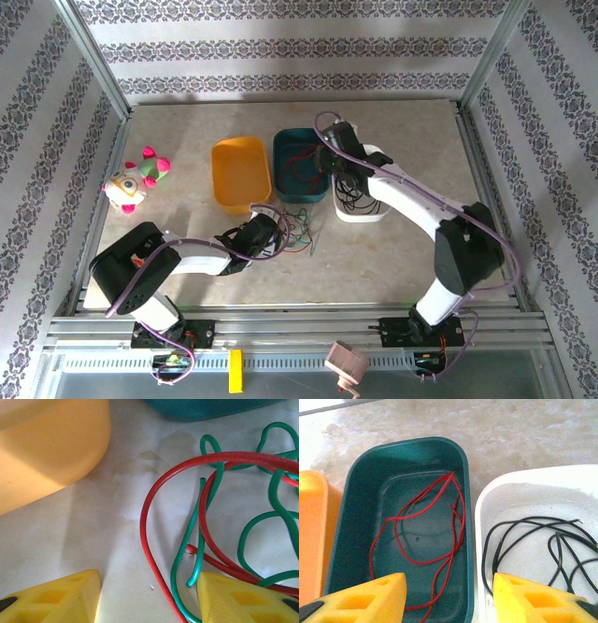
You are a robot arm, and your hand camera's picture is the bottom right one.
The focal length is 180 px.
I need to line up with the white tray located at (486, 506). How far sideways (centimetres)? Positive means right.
4.3
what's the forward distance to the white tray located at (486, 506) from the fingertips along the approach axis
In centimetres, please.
12.5
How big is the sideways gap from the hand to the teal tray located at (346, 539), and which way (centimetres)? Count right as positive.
-12.8
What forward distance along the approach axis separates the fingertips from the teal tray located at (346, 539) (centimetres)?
12.3
